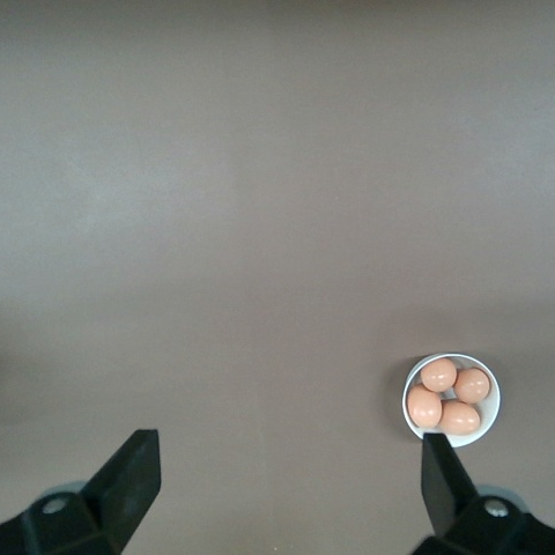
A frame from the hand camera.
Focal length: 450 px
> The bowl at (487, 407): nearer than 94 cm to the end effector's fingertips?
Yes
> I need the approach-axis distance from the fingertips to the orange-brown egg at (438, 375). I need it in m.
0.353
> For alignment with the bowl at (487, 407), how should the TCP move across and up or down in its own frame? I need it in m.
0.211 right, 0.138 down
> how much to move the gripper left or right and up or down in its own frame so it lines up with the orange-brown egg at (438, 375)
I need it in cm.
14.9 right, 9.5 down
